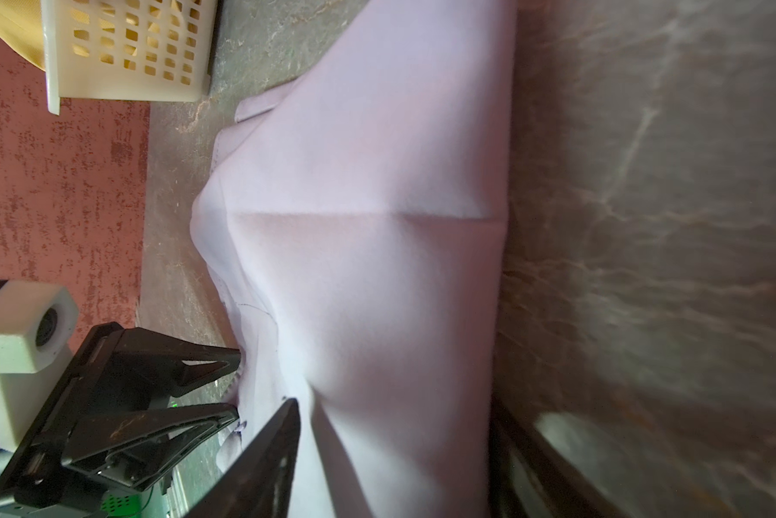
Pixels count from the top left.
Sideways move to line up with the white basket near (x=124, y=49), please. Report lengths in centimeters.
For the white basket near (x=124, y=49): 20.9 cm to the left.
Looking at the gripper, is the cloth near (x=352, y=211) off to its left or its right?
It's left for the cloth near (x=352, y=211).
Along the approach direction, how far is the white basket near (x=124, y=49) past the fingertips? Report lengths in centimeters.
I'd say 20.8 cm.
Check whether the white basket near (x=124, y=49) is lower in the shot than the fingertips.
No.
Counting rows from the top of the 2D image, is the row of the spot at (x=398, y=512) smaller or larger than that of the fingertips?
The row number is larger for the spot at (x=398, y=512).
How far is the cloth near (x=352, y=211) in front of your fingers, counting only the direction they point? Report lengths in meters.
0.017 m or so.
